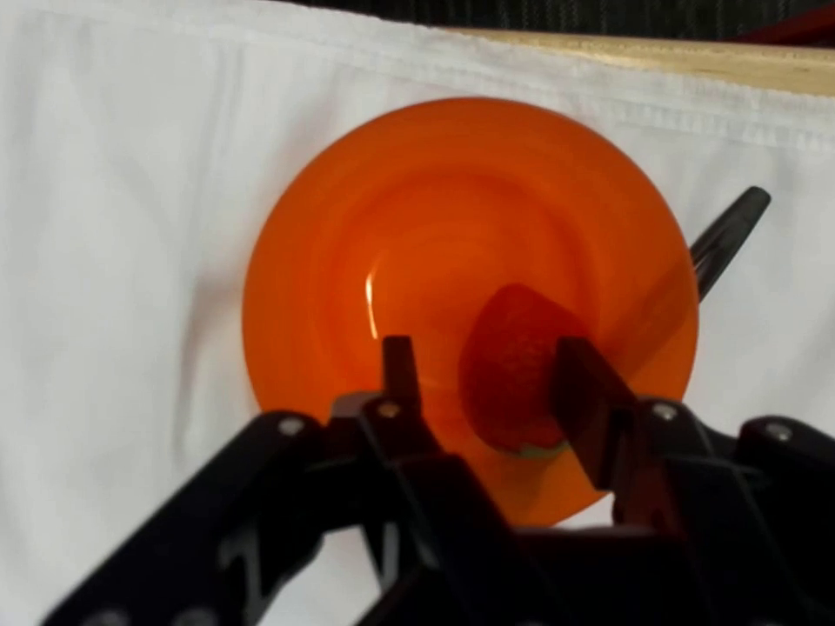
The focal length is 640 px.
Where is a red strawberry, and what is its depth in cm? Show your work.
Location: (511, 365)
Opposite edges: (501, 451), (533, 289)
Span in pixels = √((533 - 501)² + (451 - 289)²) = 165 px
Physical span ≈ 4.6 cm
Distance = focal length · physical span / span in pixels = 640 · 4.6 / 165 = 17.8 cm
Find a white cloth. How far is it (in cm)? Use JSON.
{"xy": [63, 260], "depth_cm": 22.0}
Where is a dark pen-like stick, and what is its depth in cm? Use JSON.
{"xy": [727, 229], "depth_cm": 20.2}
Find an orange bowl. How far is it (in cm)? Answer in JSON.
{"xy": [446, 218], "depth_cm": 18.2}
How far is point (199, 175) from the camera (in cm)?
21.2
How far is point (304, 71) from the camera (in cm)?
20.4
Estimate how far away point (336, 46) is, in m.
0.20
